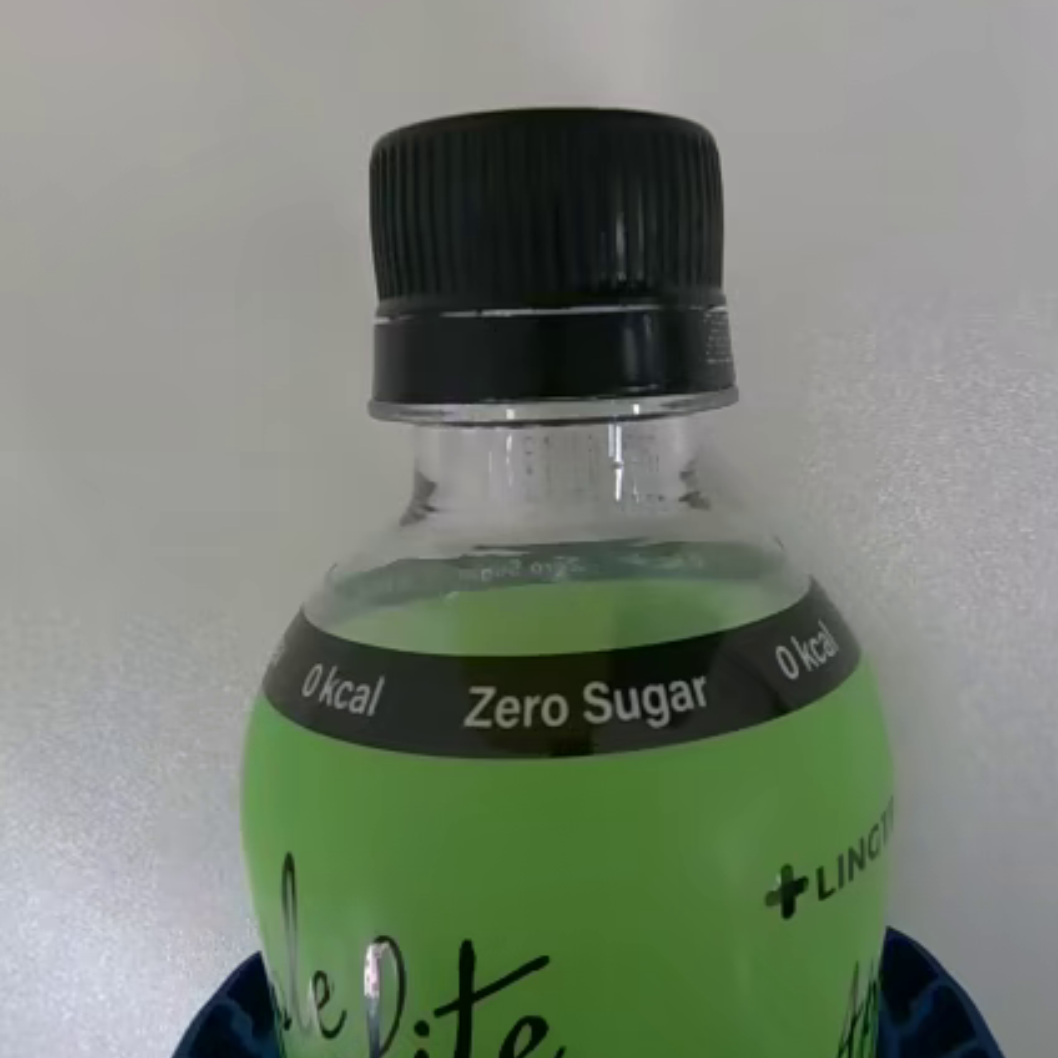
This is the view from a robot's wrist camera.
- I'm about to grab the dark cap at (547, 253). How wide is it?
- roughly 32 millimetres
